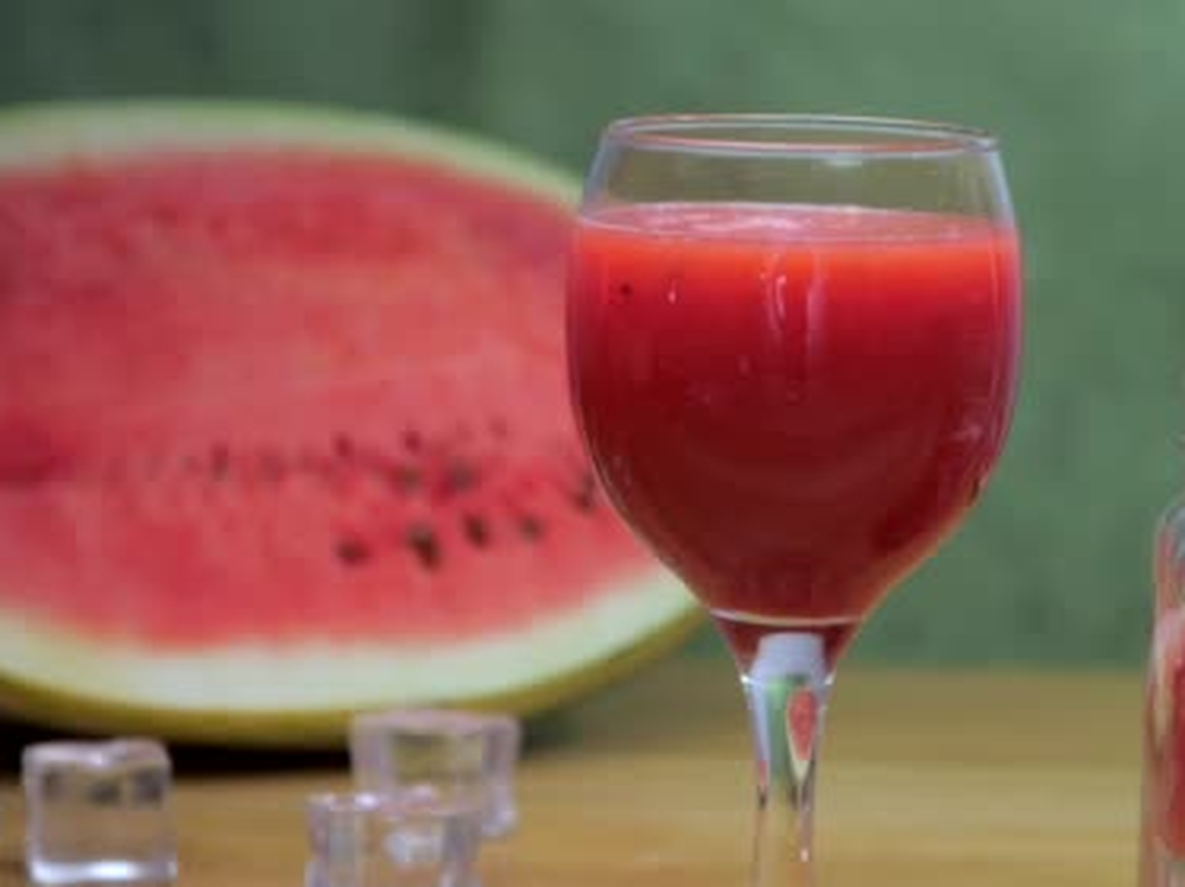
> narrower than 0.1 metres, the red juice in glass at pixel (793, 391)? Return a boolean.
true
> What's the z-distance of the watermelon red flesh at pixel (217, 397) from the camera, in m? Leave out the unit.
1.050
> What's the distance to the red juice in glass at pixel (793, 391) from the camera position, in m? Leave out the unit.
0.771
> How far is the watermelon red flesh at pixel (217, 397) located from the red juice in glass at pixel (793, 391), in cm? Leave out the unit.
30.3
